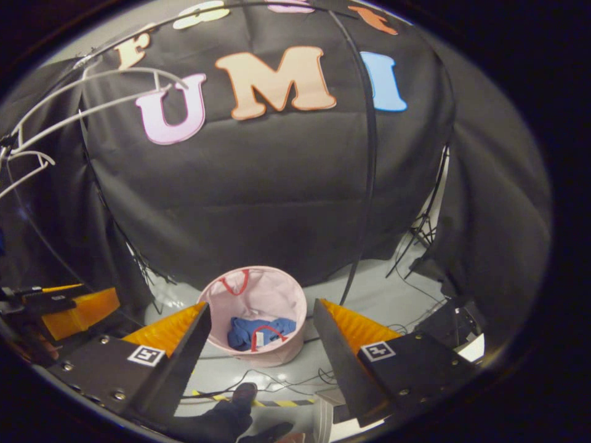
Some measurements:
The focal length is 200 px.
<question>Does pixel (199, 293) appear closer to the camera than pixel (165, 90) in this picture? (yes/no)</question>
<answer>no</answer>
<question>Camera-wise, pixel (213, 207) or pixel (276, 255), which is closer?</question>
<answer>pixel (213, 207)</answer>
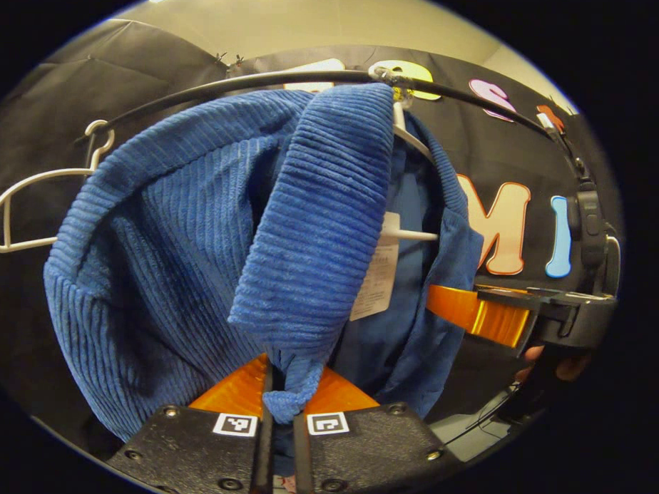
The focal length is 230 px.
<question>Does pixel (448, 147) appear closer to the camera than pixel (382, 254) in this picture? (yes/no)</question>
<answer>no</answer>
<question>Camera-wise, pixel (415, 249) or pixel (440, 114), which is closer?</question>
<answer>pixel (415, 249)</answer>
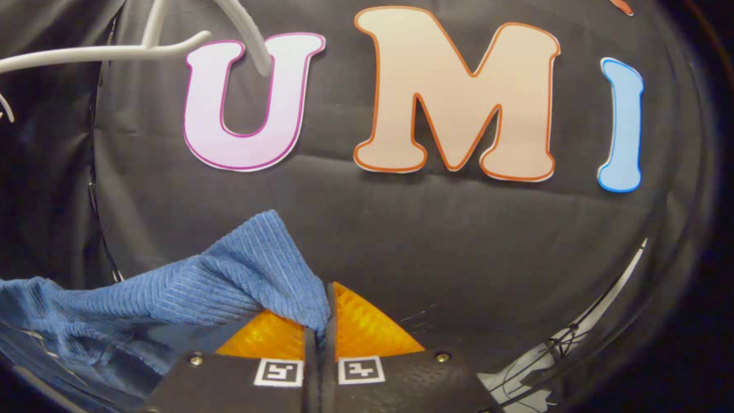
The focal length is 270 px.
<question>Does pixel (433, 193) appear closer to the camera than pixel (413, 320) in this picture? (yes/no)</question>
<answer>yes</answer>
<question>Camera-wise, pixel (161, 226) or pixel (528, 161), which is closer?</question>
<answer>pixel (528, 161)</answer>
